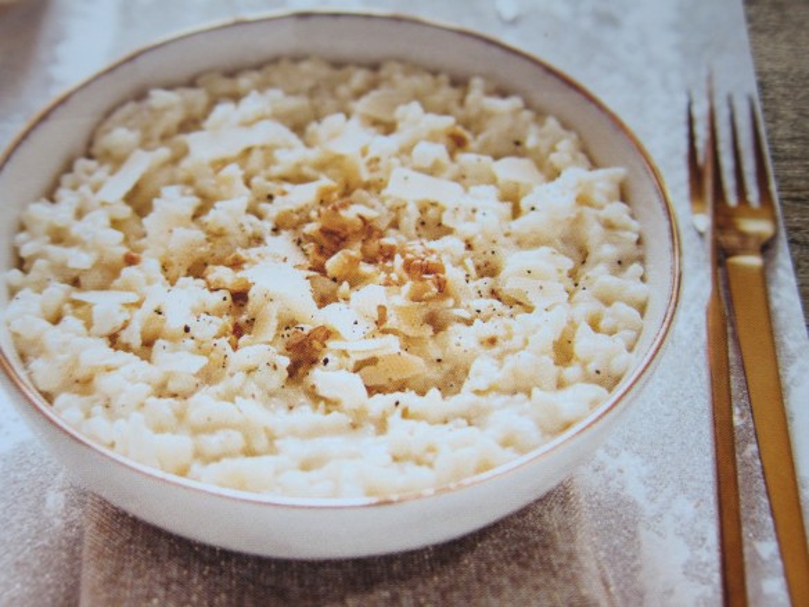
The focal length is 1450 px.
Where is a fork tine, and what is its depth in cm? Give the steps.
Position in the image: (761, 160)
Edge pixels: (751, 96), (769, 208)
Apparent size = sqrt((769 - 751)**2 + (208 - 96)**2) = 113 px
Actual size ~ 3.2 cm
Depth = focal length * actual size / apparent size = 1450 * 3.2 / 113 = 41.1 cm
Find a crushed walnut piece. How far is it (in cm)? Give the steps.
Position in the image: (306, 348)
Edge pixels: (288, 372), (324, 326)
Apparent size = sqrt((324 - 288)**2 + (372 - 326)**2) = 58 px
Actual size ~ 1.4 cm
Depth = focal length * actual size / apparent size = 1450 * 1.4 / 58 = 35.0 cm
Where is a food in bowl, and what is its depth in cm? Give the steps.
Position in the image: (329, 280)
Edge pixels: (13, 291), (639, 275)
Apparent size = sqrt((639 - 13)**2 + (291 - 275)**2) = 626 px
Actual size ~ 15.6 cm
Depth = focal length * actual size / apparent size = 1450 * 15.6 / 626 = 36.1 cm
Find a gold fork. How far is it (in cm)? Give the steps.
Position in the image: (761, 342)
Edge pixels: (732, 106), (798, 604)
Apparent size = sqrt((798 - 732)**2 + (604 - 106)**2) = 502 px
Actual size ~ 12.9 cm
Depth = focal length * actual size / apparent size = 1450 * 12.9 / 502 = 37.3 cm
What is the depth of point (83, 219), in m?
0.374
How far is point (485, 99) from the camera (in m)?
0.406
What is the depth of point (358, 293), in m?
0.358
